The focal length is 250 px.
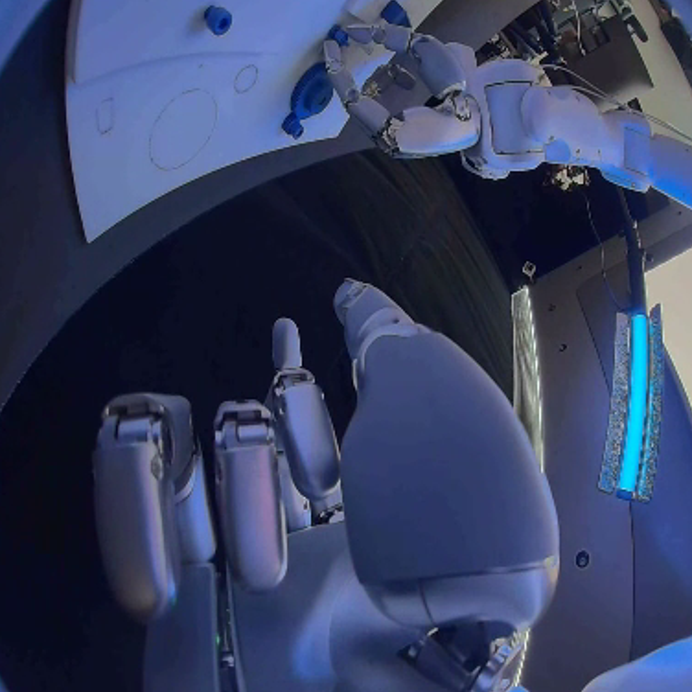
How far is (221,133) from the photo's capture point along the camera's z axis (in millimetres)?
187

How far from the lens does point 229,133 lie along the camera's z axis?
0.195m

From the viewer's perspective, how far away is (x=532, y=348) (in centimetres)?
215.8

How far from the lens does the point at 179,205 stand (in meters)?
0.208

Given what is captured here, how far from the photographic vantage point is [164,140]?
0.140 metres

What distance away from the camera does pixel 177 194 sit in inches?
7.90

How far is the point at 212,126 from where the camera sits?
0.171m

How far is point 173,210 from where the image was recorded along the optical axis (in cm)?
20.5

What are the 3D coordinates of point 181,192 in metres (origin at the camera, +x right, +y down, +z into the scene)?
(-0.166, -0.128, 0.204)

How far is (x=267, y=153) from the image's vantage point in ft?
0.962
